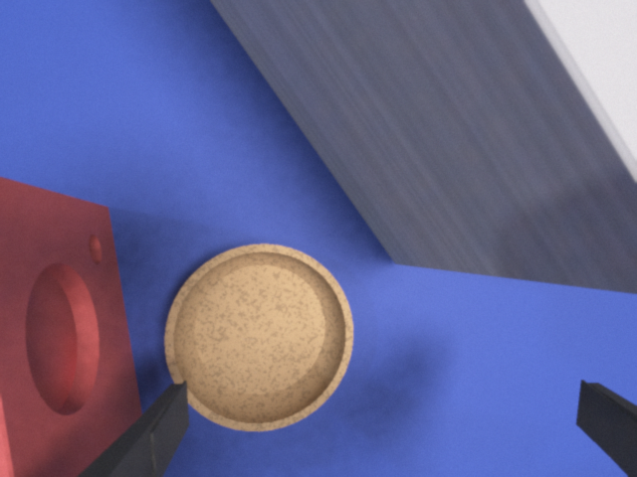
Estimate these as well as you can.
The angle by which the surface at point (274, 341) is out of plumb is 90 degrees.
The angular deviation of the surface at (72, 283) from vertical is 48 degrees.
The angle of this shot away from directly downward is 11 degrees.
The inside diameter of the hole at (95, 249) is 0.01 m.
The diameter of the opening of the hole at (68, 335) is 0.04 m.
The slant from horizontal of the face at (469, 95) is 90 degrees.
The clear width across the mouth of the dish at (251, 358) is 0.06 m.
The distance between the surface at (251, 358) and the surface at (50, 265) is 0.08 m.
